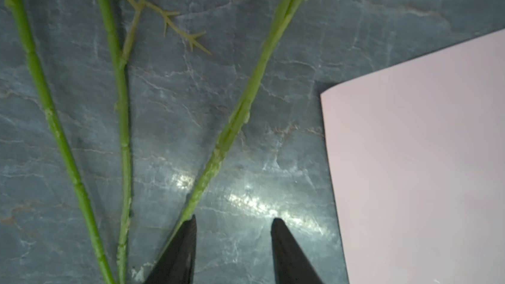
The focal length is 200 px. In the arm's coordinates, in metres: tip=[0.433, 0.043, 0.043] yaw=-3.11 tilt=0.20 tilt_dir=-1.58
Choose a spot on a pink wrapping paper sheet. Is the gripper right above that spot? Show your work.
Pink wrapping paper sheet: pixel (417, 121)
Spot straight below the gripper: (226, 191)
Gap right in the picture ≈ 0.106 m
Gap up in the picture ≈ 0.043 m
Picture right, in the arm's axes = (cos(yaw), sin(yaw)) = (cos(-3.11), sin(-3.11)) = (-1.000, -0.032)
Picture up, in the arm's axes = (-sin(yaw), cos(yaw)) = (0.032, -1.000)
Move = gap right × picture right + gap up × picture up = 0.106 × (-1.000, -0.032) + 0.043 × (0.032, -1.000) = (-0.105, -0.046) m
Goal = tip + move = (0.433, 0.043) + (-0.105, -0.046) = (0.328, -0.003) m
Length of the move = √((-0.105)² + (-0.046)²) = 0.115 m
Lined up (within 0.02 m)? 0.115 ≥ 0.02, so no
